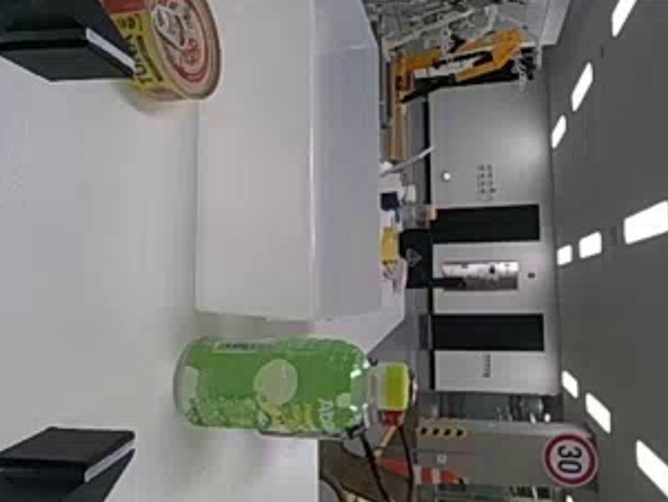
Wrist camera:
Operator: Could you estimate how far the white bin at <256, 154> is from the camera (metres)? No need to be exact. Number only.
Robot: 0.3
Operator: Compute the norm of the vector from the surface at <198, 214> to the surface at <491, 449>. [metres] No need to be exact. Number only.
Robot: 7.7
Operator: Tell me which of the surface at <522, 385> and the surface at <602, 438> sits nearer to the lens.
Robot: surface at <602, 438>
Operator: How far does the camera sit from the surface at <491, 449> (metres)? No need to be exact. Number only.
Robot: 7.0
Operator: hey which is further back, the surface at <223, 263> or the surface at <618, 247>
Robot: surface at <618, 247>
